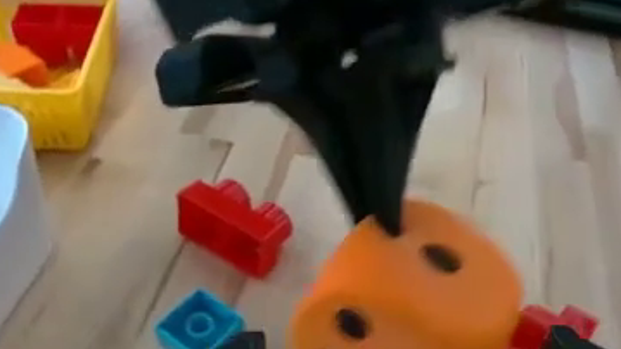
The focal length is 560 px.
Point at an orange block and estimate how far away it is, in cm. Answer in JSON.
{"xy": [7, 57], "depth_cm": 38.8}
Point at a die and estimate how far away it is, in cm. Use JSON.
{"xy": [403, 323], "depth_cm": 21.5}
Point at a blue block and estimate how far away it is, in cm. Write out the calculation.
Position in the image: (199, 323)
Opposite edges: (165, 348), (226, 305)
Size in pixels = sqrt((226 - 165)**2 + (348 - 305)**2) = 75 px
Physical size ~ 3.6 cm
Distance = focal length * physical size / size in pixels = 560 * 3.6 / 75 = 26.9 cm
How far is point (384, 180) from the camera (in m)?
0.230
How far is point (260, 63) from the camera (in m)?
0.232
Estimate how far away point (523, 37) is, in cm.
55.7
